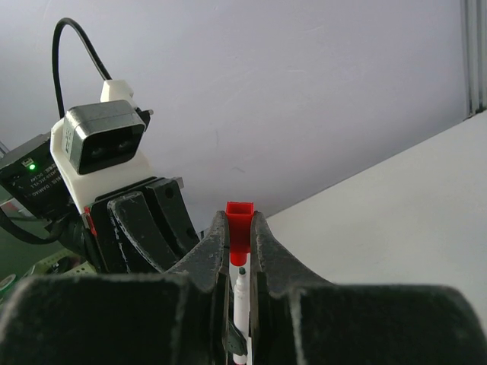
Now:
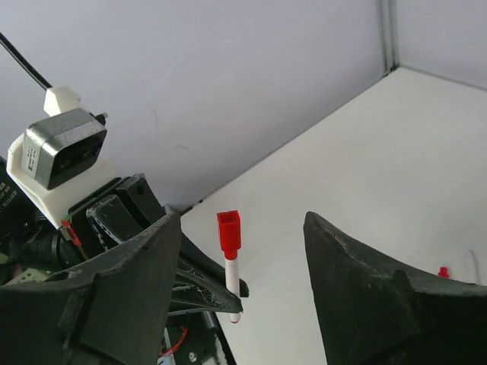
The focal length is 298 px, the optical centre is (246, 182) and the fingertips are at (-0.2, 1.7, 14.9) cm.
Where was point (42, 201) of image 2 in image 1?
[72, 184]
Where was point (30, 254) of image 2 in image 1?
[67, 235]
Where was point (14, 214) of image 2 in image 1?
[61, 193]
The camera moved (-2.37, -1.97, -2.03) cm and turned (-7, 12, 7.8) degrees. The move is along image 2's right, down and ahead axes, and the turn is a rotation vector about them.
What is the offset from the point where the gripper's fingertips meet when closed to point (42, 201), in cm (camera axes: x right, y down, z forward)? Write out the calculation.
In image 1: (72, 184)
Lens distortion: small
Corrected for the turn = (72, 184) rotated by (7, -12, -7.8) degrees = (-26, 177)
Shift in x = -26 - 42 = -68 px
Pixels from centre = -26 - 246 = -272 px
Depth = (focal length * move right - pixels from centre * move ahead) / shift = (298 * (-2.37) - (-272) * (-2.03)) / (-68) = (-706.26 - 552.16) / (-68) = -1258.42 / (-68) = 18.5 cm
Right of the camera = (x - centre x) * depth / focal length = (42 - 246) * 18.5 / 298 = -12.7 cm
Down from the camera = (y - centre y) * depth / focal length = (201 - 182) * 18.5 / 298 = 1.2 cm
From the fingertips = (right, down, depth) - fingertips = (-12.7, 1.2, 18.5) - (-0.2, 1.7, 14.9) = (-12.5, -0.5, 3.6) cm
Between the fingers? no
